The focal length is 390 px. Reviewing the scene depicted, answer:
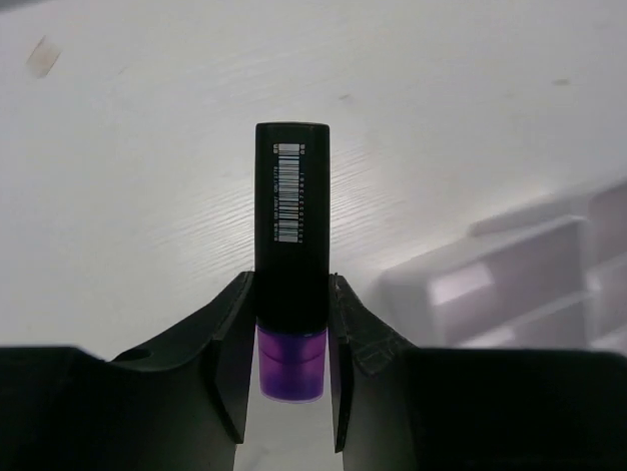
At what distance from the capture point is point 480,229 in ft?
1.166

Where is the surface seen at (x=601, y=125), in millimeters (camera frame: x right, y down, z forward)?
(273, -104, 375)

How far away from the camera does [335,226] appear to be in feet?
1.131

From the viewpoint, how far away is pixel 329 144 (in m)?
0.135

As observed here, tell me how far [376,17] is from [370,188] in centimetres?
16.3

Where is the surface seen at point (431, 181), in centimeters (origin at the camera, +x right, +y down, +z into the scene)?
(10.6, -4.8, 35.6)

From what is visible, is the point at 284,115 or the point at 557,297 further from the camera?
the point at 284,115

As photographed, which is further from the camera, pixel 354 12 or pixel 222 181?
pixel 354 12

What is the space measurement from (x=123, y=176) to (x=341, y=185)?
18.8 cm

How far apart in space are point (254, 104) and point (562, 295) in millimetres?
278

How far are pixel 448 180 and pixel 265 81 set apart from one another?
0.187m

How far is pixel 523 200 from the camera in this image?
0.361m

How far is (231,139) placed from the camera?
34.5 centimetres

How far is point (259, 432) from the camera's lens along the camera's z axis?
1.061 ft

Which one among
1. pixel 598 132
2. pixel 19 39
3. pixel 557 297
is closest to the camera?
pixel 557 297

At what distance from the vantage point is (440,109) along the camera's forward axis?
363mm

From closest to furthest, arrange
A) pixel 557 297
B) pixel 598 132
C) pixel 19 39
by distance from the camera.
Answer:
pixel 557 297 < pixel 19 39 < pixel 598 132

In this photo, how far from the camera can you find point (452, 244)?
1.157ft

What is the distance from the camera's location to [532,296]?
24.3 centimetres

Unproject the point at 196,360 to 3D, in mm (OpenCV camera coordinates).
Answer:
(-21, 22, 70)

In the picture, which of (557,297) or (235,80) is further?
(235,80)

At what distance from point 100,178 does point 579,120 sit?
0.440 meters

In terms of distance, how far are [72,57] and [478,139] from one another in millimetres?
371
